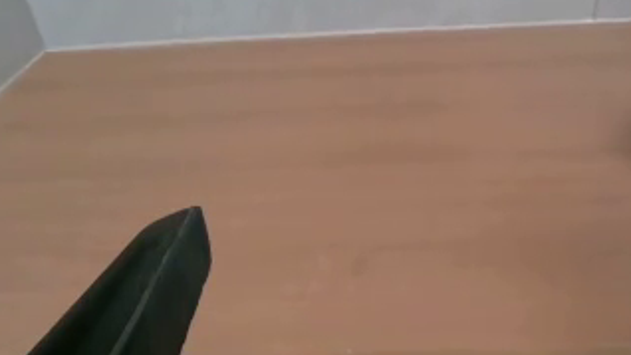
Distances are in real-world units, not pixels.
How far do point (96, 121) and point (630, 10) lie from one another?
0.693 meters

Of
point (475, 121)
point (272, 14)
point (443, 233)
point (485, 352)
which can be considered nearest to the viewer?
point (485, 352)

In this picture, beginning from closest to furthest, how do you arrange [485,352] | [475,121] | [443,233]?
[485,352] → [443,233] → [475,121]

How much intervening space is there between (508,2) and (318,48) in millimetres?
263

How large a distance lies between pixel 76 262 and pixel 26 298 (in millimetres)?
48

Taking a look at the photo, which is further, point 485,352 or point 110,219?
point 110,219

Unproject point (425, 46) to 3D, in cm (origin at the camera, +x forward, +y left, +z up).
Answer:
(86.1, -14.5, 17.0)

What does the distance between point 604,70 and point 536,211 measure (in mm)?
306

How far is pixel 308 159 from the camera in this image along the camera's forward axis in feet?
2.134

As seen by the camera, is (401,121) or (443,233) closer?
(443,233)

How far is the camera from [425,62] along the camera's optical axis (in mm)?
817

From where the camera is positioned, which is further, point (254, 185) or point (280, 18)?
point (280, 18)

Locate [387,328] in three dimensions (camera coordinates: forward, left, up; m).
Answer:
(0.440, -0.050, -0.104)

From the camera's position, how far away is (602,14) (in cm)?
86.7

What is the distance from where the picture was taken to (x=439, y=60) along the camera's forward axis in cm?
81.8

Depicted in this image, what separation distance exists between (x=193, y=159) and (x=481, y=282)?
33.8cm

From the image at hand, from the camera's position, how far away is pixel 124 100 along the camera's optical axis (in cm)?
82.8

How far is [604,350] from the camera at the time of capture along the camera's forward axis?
393 millimetres

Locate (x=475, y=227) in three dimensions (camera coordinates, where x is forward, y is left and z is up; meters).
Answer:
(0.521, -0.131, -0.040)

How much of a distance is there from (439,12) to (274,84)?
0.842 ft

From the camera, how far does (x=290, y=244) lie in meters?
0.535

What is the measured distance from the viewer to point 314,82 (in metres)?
0.803

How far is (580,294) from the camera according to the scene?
43.9 centimetres
